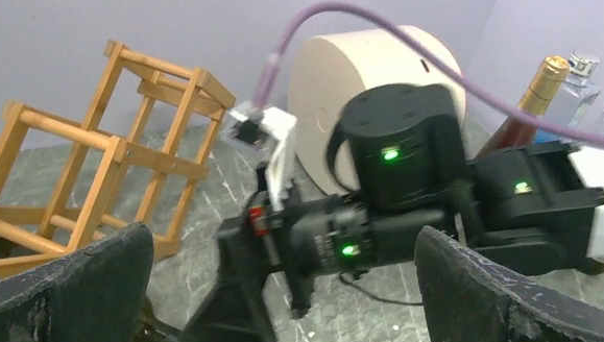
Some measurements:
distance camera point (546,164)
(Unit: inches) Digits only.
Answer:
11.7
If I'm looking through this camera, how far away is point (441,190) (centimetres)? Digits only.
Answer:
27.9
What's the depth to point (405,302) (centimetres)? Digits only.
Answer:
60.7
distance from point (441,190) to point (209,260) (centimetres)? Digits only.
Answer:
40.7
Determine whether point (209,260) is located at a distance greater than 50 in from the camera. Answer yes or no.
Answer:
No
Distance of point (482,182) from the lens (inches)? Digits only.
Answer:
11.9
